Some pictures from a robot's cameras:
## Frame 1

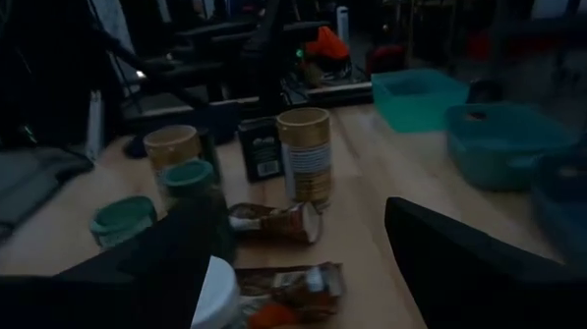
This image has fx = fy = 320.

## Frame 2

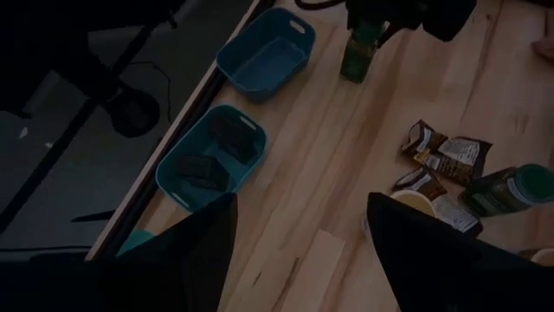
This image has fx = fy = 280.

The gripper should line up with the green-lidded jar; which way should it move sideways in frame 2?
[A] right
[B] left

A

